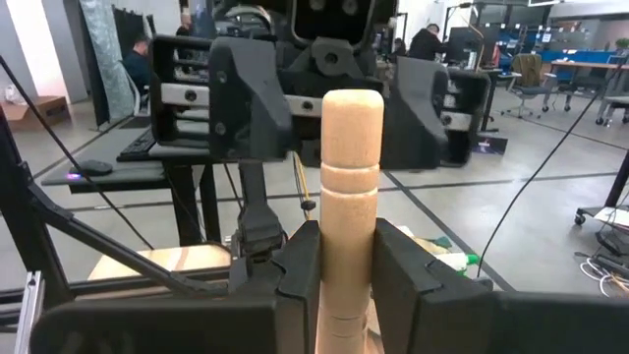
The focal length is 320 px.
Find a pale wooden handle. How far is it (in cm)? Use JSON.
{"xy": [352, 116], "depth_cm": 8.0}
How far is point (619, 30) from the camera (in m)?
5.31
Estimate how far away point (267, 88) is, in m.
0.13
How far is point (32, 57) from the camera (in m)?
4.66
